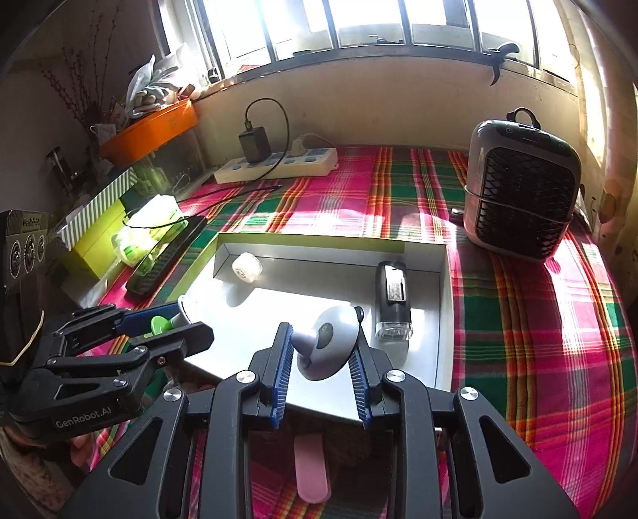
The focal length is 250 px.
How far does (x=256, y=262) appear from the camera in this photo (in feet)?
0.785

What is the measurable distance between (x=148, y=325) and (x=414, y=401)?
17.3 centimetres

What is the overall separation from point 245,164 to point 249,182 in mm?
52

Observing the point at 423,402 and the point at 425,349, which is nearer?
the point at 423,402

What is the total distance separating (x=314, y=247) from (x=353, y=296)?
0.061 metres

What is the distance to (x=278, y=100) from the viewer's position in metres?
0.439

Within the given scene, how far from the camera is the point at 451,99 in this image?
0.331m

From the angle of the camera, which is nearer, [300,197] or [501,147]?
[501,147]

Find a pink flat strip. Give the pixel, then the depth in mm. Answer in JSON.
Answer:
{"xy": [311, 469], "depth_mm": 106}

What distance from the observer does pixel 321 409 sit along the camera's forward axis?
0.151 meters

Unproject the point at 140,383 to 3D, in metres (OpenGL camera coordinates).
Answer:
(-0.083, -0.054, -0.083)

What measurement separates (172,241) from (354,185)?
1.011ft

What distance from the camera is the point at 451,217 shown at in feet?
0.851

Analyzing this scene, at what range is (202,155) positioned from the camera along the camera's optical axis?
55.6 centimetres

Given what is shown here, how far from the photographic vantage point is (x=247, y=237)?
257mm

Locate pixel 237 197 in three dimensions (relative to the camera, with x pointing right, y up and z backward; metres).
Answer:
(-0.133, 0.117, -0.379)

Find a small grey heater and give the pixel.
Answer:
(522, 183)

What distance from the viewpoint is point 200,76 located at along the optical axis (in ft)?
1.371
